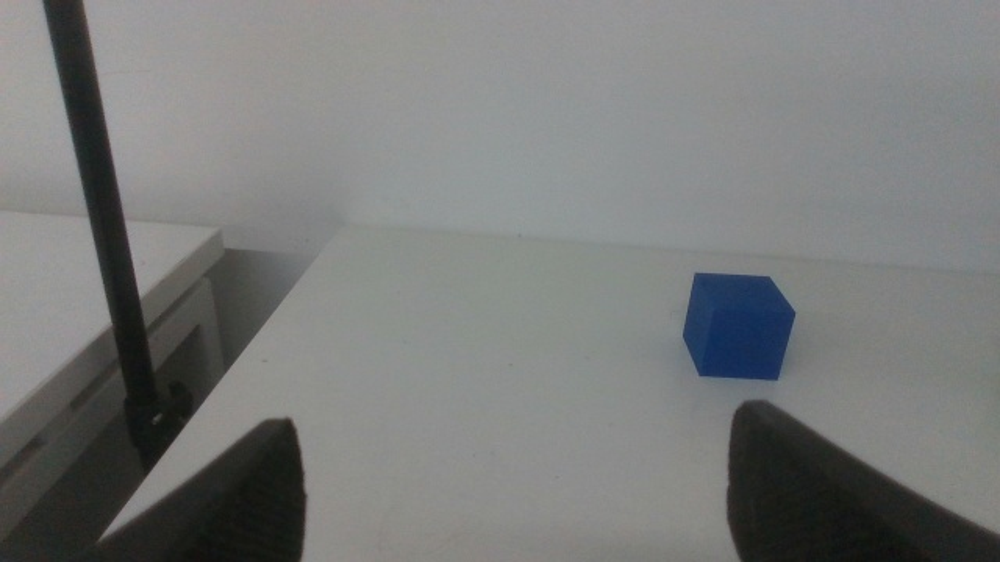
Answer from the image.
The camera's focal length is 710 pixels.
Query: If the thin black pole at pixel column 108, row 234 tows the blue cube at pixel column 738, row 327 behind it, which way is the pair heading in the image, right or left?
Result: left
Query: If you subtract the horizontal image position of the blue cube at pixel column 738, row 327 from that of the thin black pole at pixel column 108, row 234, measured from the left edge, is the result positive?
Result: no
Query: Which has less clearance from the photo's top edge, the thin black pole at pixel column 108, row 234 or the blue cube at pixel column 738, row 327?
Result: the thin black pole
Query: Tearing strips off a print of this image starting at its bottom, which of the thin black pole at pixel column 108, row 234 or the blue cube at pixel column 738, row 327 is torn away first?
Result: the blue cube
